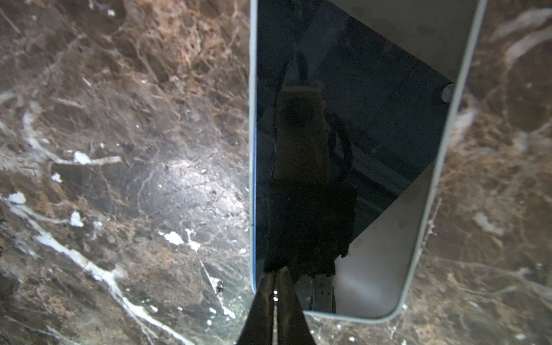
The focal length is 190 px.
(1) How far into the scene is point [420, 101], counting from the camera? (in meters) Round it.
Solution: Approximately 0.08 m
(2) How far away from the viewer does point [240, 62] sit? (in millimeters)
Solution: Approximately 83 mm
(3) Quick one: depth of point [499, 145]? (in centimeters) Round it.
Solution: Approximately 8 cm
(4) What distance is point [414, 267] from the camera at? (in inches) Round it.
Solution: Approximately 4 in
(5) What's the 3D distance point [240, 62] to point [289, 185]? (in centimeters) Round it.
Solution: Approximately 6 cm
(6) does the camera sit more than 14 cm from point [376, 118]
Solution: No
